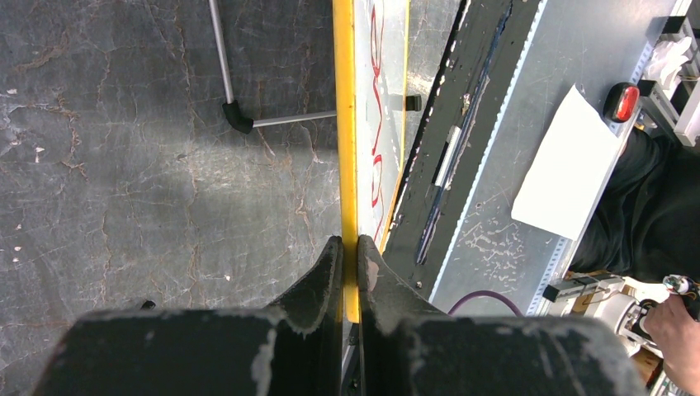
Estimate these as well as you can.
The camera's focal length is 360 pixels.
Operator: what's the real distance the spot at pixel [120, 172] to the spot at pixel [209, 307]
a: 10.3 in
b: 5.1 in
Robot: b
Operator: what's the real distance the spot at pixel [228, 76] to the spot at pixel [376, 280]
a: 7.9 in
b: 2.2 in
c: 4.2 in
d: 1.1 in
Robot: a
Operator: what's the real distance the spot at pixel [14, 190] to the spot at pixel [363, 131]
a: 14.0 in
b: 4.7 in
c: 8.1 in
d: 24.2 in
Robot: c
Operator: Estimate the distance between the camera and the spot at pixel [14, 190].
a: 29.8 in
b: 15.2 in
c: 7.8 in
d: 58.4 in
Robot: c
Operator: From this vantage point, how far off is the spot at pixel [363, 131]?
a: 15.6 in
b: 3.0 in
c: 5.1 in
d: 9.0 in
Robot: c
